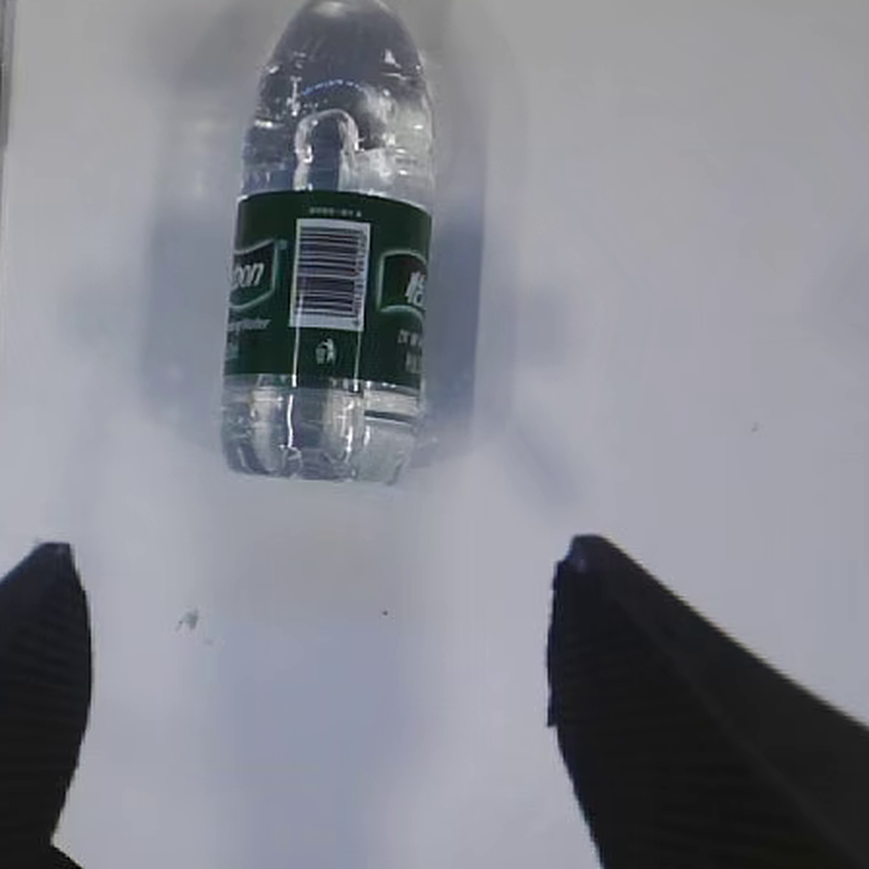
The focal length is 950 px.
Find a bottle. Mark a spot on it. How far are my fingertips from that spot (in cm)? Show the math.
Where the fingertips would meet: at (312, 567), depth ≈ 12.1 cm
Bottle: at (324, 370), depth ≈ 26.4 cm
Forward = object depth − fingertip depth = 26.4 − 12.1 = 14.3 cm
Right of the fingertips ≈ 0.2 cm
Down from the fingertips ≈ -2.5 cm
Distance = √(forward² + right² + down²) = √(14.3² + 0.2² + (-2.5)²) = 14.5 cm
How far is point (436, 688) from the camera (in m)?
0.31
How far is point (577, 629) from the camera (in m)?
0.11
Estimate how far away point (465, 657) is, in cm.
30.7
